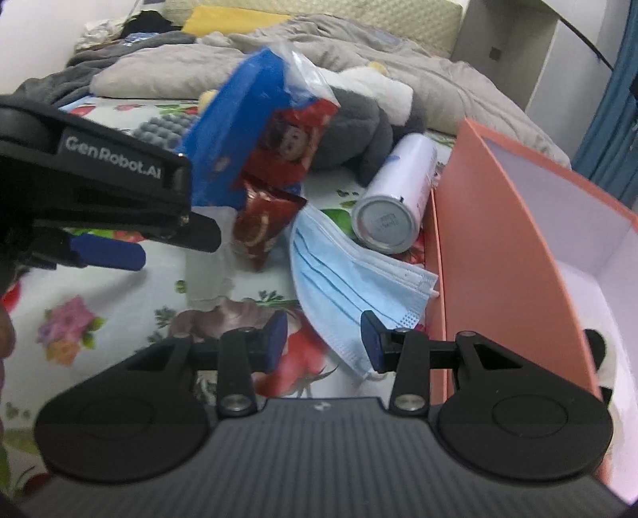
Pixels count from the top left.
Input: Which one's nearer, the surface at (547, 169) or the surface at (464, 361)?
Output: The surface at (464, 361)
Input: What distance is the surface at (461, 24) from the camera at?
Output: About 135 centimeters
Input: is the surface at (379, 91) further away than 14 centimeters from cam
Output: Yes
